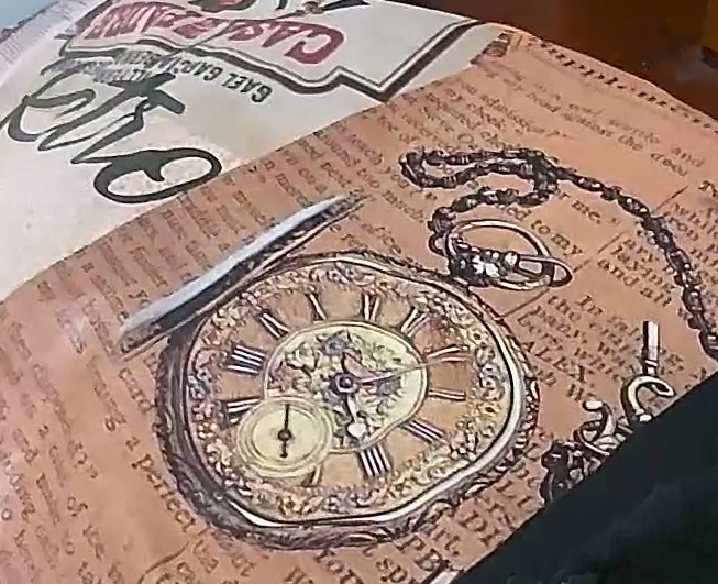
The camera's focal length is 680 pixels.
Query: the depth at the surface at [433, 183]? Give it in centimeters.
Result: 32.3 cm
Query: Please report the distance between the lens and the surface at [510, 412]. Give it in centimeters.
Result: 21.8 cm
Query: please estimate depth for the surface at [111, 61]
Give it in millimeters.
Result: 437 mm
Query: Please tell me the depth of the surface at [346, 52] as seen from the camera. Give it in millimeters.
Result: 391 mm
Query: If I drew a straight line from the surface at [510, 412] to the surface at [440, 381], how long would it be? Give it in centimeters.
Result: 2.9 cm
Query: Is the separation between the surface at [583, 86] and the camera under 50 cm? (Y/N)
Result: Y
